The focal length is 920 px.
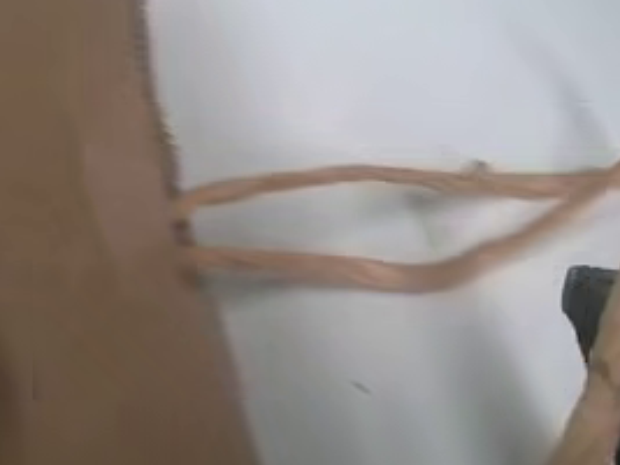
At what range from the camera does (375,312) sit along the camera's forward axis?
0.461 ft

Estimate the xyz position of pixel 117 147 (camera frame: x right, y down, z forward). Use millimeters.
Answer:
(-29, -13, 133)

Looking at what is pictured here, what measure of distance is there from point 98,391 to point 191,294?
22 mm

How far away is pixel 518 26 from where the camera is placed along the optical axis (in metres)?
0.17

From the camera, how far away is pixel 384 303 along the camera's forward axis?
0.464ft

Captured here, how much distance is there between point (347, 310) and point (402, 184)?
2.4 cm

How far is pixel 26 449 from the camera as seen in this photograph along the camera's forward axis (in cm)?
10.4

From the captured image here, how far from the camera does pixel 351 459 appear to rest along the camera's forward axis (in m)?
0.13

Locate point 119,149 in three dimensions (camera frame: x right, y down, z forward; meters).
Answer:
(-0.028, -0.012, 0.133)

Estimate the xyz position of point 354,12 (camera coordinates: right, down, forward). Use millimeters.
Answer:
(7, -40, 167)

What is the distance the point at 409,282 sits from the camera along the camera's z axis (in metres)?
0.14

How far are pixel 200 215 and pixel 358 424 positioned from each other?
0.126ft

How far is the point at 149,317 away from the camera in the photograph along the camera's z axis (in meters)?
0.12

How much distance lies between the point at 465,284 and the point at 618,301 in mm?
53

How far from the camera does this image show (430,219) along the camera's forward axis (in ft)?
0.49

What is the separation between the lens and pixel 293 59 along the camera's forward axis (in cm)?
16.0
